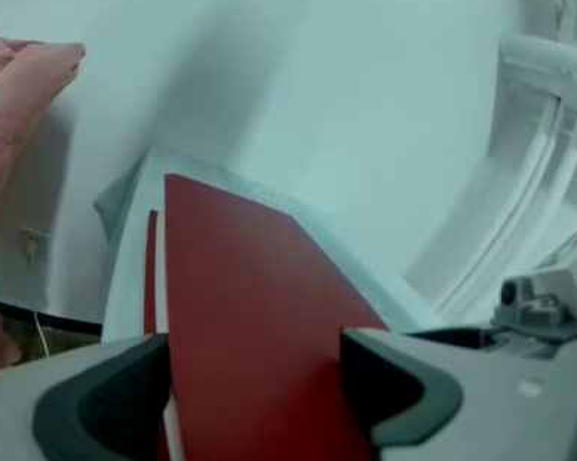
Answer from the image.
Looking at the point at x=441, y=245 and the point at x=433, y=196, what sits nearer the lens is the point at x=433, y=196.
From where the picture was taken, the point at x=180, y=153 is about 420mm away.
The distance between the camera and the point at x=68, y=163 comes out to 302mm.
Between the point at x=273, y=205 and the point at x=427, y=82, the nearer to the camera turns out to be the point at x=273, y=205.
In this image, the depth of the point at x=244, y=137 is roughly 476mm.
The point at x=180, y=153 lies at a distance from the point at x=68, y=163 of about 236mm.
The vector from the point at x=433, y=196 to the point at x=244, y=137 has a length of 1043mm.
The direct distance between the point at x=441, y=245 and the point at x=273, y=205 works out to 1373mm.
